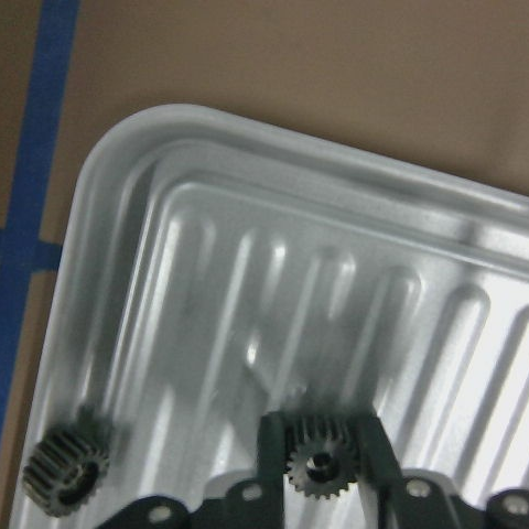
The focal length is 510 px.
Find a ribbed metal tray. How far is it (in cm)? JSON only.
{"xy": [254, 269], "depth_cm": 14.6}
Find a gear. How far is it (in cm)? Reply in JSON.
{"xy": [67, 465], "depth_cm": 14.1}
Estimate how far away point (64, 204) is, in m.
0.15
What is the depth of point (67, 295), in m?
0.14
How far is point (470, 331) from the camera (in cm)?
14.7
